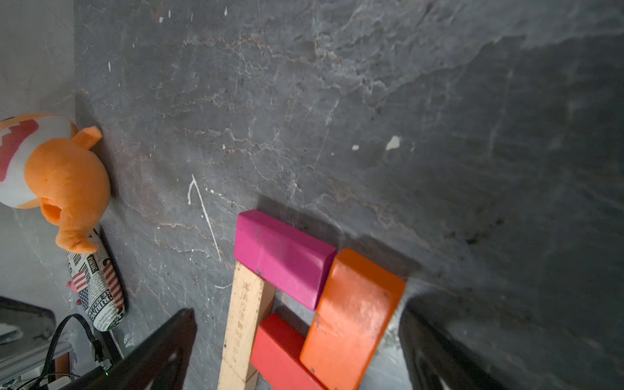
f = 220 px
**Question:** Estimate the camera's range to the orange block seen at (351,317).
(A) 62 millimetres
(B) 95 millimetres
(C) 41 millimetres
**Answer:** B

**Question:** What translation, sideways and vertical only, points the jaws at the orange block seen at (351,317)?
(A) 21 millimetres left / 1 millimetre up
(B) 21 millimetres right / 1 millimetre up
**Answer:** B

